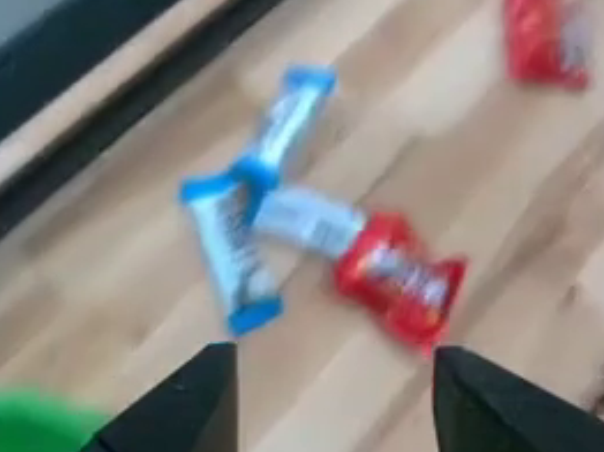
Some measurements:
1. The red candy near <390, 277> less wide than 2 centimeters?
no
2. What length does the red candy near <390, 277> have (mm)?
73 millimeters
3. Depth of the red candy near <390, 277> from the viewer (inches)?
17.9 inches
